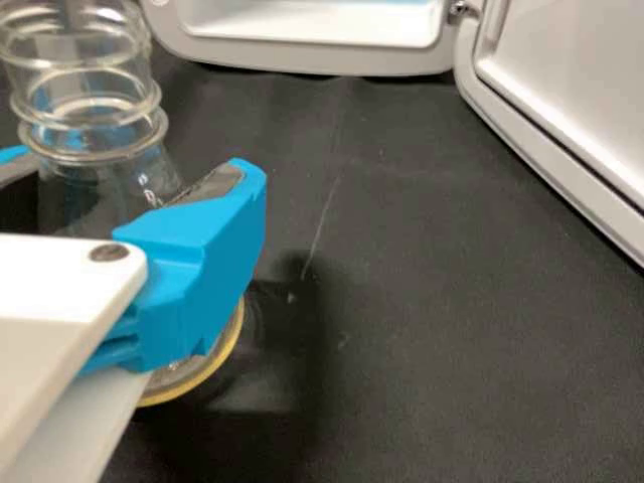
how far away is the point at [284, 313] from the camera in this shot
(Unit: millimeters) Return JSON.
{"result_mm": 206}

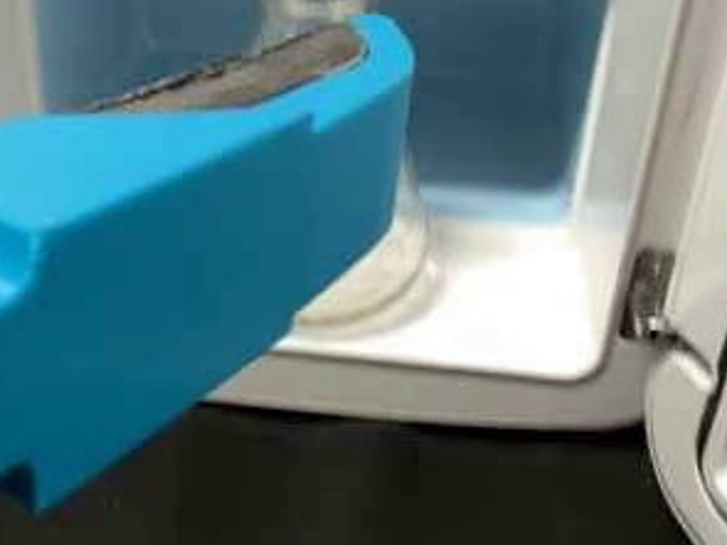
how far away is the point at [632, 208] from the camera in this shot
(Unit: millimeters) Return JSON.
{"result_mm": 309}

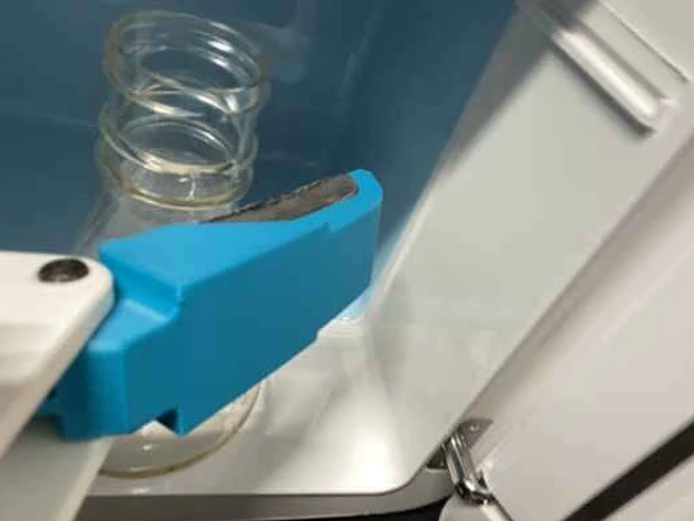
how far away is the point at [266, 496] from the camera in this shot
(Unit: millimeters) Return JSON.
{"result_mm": 207}

